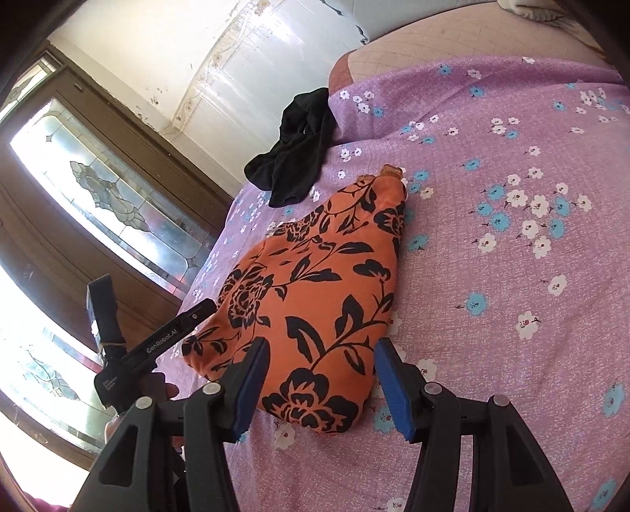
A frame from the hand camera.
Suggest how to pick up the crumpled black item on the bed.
Pinch a raised fold and lift.
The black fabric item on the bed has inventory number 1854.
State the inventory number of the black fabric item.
The black fabric item's inventory number is 1854.
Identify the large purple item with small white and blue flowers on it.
It is a flowered sheet spread over a bed.
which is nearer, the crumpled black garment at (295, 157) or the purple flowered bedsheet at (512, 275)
The purple flowered bedsheet
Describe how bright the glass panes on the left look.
Very bright, partly overexposed.
